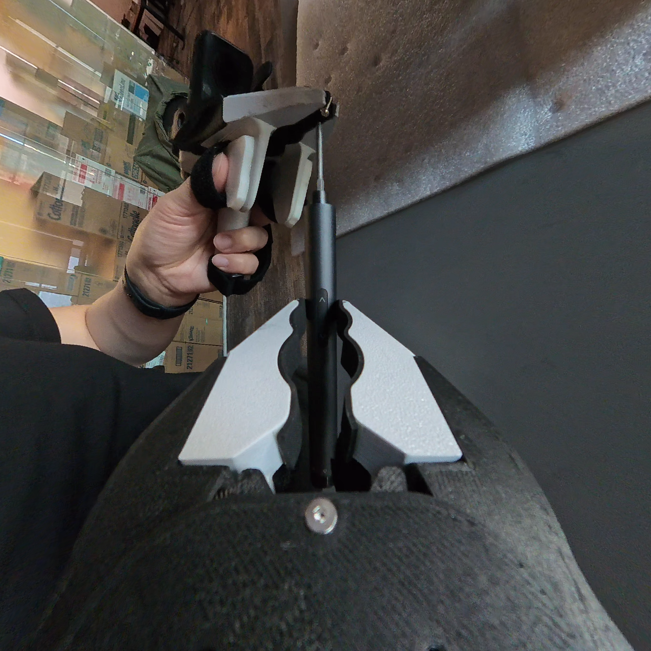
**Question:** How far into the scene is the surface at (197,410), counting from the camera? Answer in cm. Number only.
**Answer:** 7.5

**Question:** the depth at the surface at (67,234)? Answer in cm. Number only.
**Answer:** 185.8

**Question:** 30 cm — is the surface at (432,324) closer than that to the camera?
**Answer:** Yes.

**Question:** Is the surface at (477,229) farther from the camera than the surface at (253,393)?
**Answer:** Yes.

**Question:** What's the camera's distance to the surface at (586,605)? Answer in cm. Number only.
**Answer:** 4.3

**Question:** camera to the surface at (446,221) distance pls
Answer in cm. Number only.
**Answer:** 15.3

